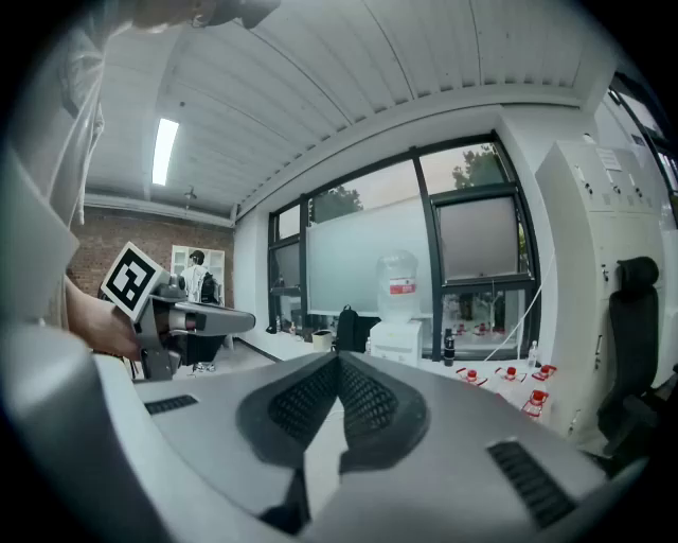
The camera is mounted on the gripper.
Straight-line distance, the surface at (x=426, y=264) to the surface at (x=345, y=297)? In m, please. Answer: 0.99 meters
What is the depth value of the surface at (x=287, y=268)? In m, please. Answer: 2.57 meters
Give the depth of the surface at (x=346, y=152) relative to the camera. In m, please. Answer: 1.60 meters
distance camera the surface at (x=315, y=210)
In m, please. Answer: 2.31 meters
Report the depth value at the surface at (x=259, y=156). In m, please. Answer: 1.78 meters
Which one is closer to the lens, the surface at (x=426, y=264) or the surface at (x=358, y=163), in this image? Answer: the surface at (x=426, y=264)
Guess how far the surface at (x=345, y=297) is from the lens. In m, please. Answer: 1.93 meters
